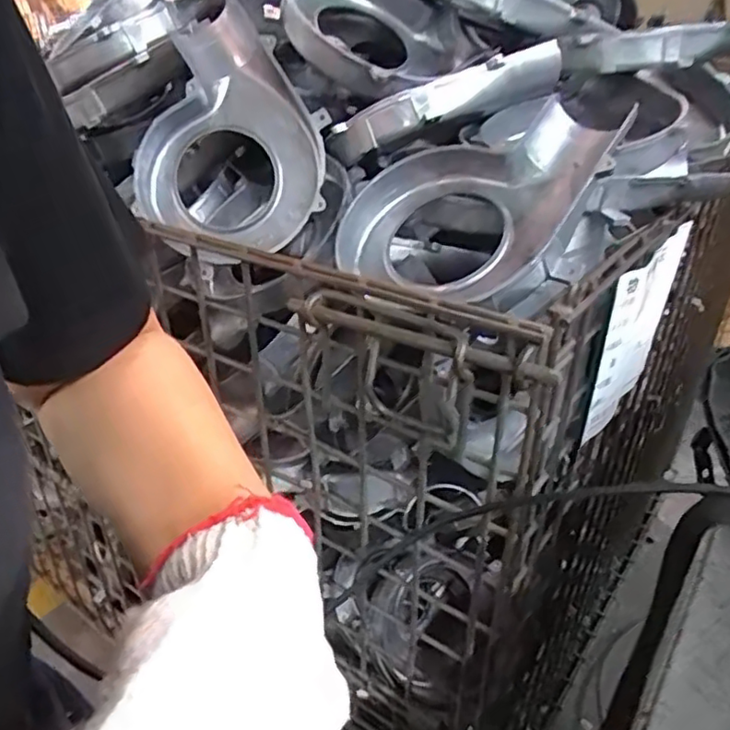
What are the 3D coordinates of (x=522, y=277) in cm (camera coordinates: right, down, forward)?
(9.5, -5.2, 38.4)

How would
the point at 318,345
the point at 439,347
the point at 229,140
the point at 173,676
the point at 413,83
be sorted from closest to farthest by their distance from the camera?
1. the point at 173,676
2. the point at 439,347
3. the point at 318,345
4. the point at 413,83
5. the point at 229,140

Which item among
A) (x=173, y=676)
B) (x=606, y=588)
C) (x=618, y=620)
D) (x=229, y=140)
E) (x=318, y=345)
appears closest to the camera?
(x=173, y=676)

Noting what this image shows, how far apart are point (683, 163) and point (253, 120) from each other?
38.0 centimetres

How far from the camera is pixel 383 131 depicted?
50.9 cm

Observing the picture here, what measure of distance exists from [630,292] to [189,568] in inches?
15.40

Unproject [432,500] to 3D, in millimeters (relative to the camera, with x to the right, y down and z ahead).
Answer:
(48, 97, 457)

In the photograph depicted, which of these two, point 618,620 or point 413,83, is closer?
point 413,83

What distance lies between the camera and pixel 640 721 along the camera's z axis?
0.869 feet

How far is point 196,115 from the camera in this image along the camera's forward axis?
20.57 inches

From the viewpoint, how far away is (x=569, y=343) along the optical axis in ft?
1.338

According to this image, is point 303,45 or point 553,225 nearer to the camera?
point 553,225

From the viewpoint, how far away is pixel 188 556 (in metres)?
0.219

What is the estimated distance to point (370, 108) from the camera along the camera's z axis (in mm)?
506

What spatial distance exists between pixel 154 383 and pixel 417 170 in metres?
0.267

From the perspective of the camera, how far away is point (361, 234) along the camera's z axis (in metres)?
0.473

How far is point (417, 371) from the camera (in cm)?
42.4

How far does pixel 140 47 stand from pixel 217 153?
111 mm

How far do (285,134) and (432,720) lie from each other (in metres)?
0.536

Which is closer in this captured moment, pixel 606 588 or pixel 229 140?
pixel 229 140

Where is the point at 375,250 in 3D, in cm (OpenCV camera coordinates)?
(0.8, -8.5, 47.4)

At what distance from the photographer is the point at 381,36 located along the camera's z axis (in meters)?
0.572

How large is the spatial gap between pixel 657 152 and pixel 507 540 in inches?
12.43
